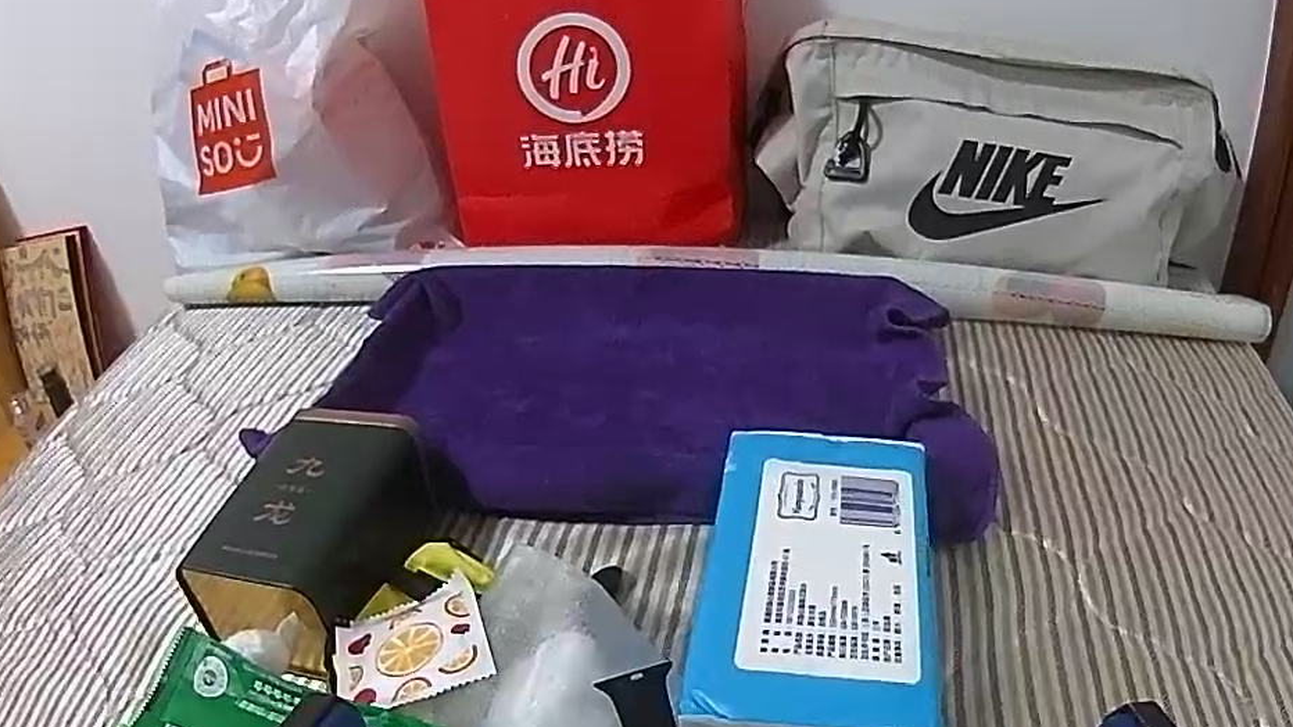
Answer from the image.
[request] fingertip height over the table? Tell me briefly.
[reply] The fingertips are 18.6 cm off the table.
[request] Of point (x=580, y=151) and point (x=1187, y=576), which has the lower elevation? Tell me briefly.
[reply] The one that's lower is point (x=1187, y=576).
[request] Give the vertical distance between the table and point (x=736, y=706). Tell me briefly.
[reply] Measured up from the table, point (x=736, y=706) is at 6.1 cm.
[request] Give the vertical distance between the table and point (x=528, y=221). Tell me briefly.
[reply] Measured up from the table, point (x=528, y=221) is at 3.4 cm.
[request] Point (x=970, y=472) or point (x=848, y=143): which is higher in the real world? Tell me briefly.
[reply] Of point (x=970, y=472) and point (x=848, y=143), point (x=848, y=143) is higher.
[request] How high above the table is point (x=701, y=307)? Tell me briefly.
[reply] Point (x=701, y=307) is 1.9 cm above the table.
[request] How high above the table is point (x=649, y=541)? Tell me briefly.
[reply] Relative to the table, the height of point (x=649, y=541) is 0.0 cm.
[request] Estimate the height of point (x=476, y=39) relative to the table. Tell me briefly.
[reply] Point (x=476, y=39) is 18.5 cm above the table.
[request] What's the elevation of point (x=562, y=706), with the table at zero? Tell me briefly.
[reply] Measured up from the table, point (x=562, y=706) is at 5.3 cm.
